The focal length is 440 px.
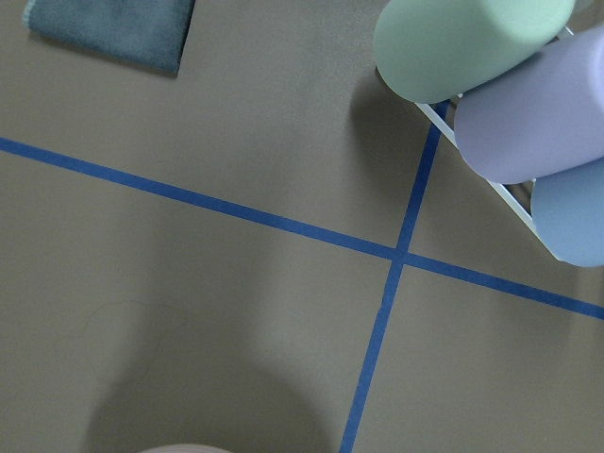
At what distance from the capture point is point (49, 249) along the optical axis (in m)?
0.351

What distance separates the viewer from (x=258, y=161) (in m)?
0.356

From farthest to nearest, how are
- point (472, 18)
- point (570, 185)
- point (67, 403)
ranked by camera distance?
point (67, 403), point (570, 185), point (472, 18)

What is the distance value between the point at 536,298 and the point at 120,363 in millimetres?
342

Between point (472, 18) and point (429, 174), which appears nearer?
point (472, 18)

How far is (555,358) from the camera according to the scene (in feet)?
1.170

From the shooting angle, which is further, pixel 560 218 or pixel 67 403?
pixel 67 403

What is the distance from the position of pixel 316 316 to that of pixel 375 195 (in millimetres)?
109

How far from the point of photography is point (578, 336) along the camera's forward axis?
35.7 centimetres

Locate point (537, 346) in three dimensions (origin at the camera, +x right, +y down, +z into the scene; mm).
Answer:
(192, 100, 357)

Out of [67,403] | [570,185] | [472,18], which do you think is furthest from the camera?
[67,403]

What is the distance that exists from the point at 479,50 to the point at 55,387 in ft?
1.258

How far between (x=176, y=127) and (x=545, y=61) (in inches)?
10.37

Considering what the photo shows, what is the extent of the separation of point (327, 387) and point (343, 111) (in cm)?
22.5

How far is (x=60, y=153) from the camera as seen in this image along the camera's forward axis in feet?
1.158

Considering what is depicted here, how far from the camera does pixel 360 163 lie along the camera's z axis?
0.357 metres

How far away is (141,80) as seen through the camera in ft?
1.166

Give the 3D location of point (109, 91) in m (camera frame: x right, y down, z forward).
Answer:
(-0.157, -0.109, 0.355)

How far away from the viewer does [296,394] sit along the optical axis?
1.154 feet

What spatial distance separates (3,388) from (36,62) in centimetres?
26.4

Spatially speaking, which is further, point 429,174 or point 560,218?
point 429,174

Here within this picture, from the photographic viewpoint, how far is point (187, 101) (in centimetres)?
35.6

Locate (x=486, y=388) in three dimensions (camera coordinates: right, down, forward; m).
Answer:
(0.149, 0.133, 0.355)
